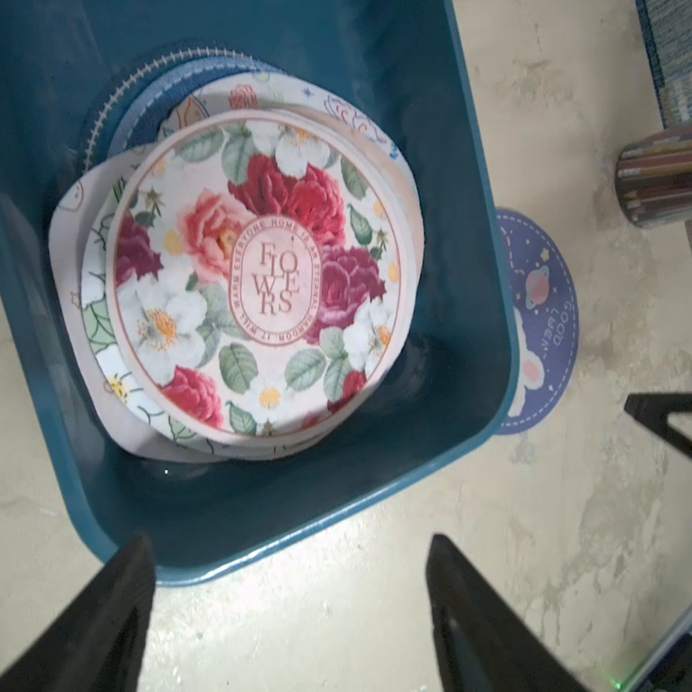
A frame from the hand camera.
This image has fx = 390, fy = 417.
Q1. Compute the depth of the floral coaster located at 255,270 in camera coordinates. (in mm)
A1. 216

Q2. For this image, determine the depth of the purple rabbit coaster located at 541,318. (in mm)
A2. 329

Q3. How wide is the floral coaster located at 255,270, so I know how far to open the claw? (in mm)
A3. 174

